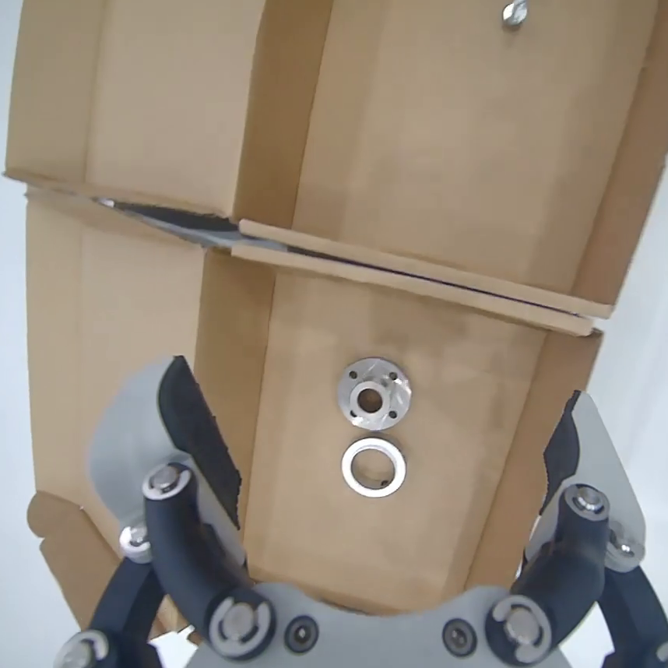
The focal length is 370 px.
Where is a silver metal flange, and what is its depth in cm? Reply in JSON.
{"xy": [373, 388], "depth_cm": 26.3}
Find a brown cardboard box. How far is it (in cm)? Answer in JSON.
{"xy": [121, 294], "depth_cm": 28.4}
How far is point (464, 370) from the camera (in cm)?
27.2
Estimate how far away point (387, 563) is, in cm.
32.0
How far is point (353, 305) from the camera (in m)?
0.274
